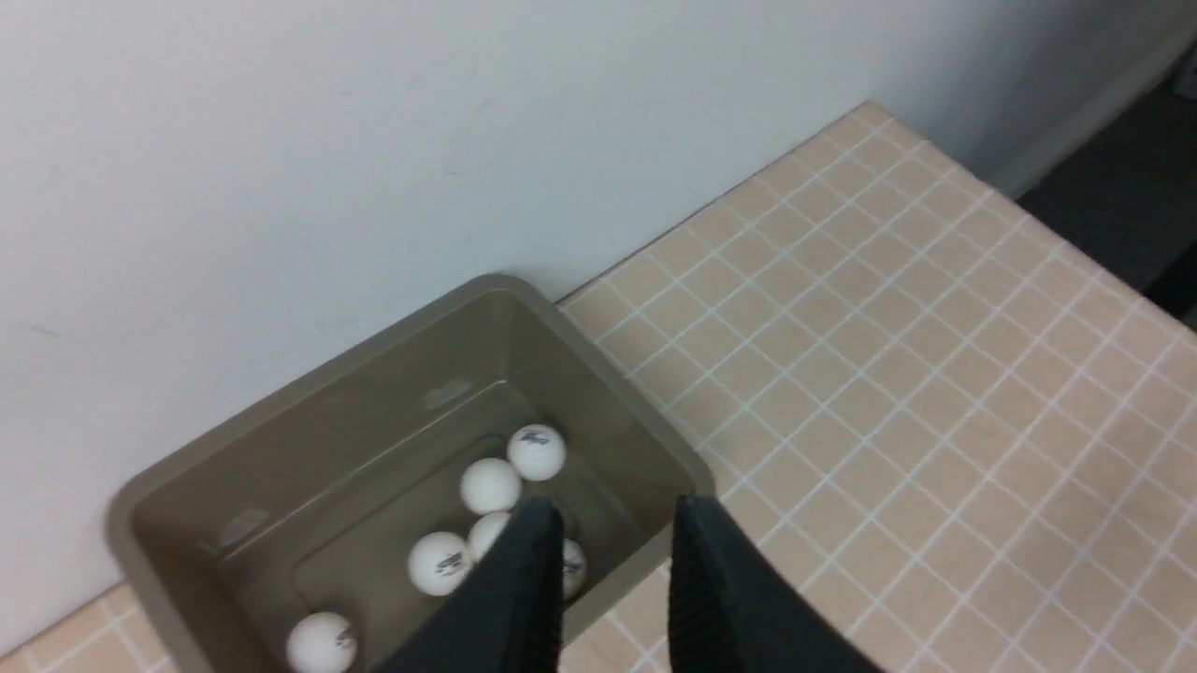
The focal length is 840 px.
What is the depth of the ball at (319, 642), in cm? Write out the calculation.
Physical size: about 4.0 cm
Endpoints: (287, 642), (356, 642)
Apparent size = 356 - 287 = 69 px
Distance = focal length * physical size / apparent size = 840 * 4.0 / 69 = 48.7 cm
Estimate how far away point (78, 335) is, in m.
0.394
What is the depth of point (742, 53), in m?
0.625
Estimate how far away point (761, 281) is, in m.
0.720
